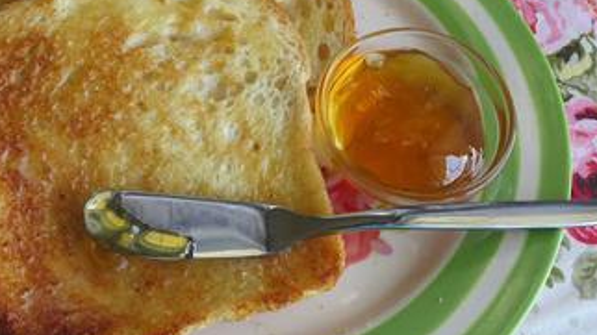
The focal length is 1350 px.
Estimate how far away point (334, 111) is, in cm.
44.9
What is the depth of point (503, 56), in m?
0.473
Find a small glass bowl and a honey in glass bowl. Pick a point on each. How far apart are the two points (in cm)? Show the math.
Small glass bowl: pixel (464, 73), depth ≈ 45.7 cm
Honey in glass bowl: pixel (414, 117), depth ≈ 44.7 cm
Gap in the image plane ≈ 2.3 cm
Depth gap = 45.7 − 44.7 = 1.0 cm
Total distance = √(gap in the image plane² + depth gap²) = √(2.3² + 1.0²) = 2.5 cm
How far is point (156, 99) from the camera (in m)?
0.435
